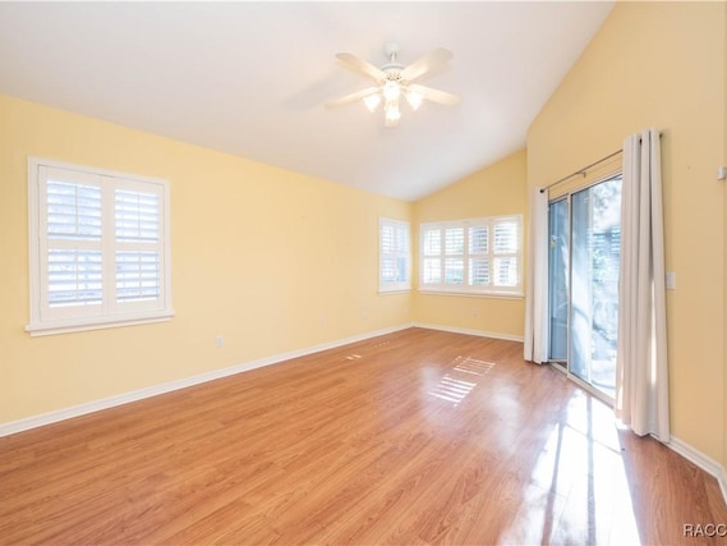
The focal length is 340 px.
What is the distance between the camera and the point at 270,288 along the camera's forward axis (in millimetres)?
4409

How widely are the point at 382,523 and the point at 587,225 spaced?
3407 millimetres

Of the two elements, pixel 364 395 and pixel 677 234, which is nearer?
pixel 677 234

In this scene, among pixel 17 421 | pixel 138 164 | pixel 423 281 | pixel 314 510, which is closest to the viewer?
pixel 314 510

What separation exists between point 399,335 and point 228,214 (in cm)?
358

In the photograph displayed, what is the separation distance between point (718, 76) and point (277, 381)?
4281 millimetres

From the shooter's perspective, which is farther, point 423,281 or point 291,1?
point 423,281

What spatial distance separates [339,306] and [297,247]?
1243 mm

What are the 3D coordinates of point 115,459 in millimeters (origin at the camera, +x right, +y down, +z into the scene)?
(-1671, 1260, 2303)

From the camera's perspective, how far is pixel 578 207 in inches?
144

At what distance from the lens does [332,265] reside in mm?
5302

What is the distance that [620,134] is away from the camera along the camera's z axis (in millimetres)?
2783

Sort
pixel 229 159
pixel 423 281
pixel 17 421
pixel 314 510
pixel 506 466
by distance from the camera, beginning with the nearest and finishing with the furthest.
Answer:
pixel 314 510 → pixel 506 466 → pixel 17 421 → pixel 229 159 → pixel 423 281

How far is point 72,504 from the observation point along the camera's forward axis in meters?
1.89

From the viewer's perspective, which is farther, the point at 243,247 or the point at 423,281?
the point at 423,281

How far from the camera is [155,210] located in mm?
3363

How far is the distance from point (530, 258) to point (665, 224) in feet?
6.70

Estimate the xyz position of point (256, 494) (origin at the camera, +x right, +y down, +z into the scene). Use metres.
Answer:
(-0.61, 1.26, 1.94)

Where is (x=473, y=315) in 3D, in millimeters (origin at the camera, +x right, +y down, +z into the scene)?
(1974, 758, 6009)

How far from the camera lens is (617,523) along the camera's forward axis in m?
1.67

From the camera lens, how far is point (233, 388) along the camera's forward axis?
3561mm

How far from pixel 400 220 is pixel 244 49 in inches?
176

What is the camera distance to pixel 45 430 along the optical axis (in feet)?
8.82
